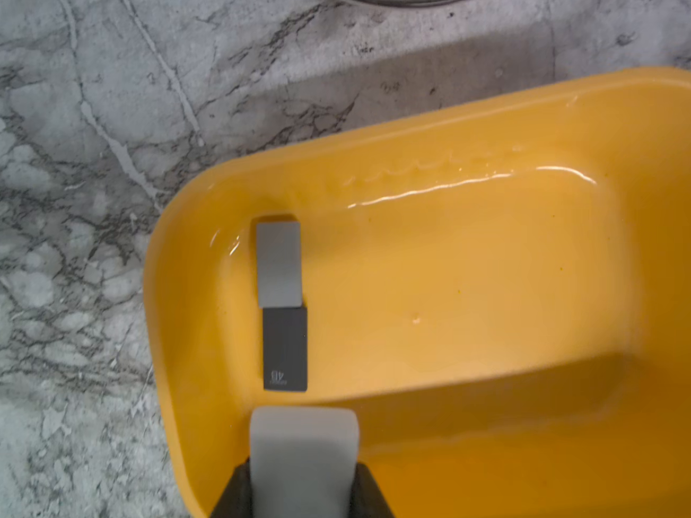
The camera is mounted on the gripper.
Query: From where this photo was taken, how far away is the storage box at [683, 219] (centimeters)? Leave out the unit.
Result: 18.1
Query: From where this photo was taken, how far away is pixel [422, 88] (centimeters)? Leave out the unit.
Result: 20.5
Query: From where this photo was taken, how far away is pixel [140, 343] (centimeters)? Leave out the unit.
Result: 20.1
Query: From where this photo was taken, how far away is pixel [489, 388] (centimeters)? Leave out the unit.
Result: 20.3
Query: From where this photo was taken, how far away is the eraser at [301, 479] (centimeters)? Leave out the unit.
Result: 7.8
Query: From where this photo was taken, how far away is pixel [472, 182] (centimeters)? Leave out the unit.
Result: 20.3
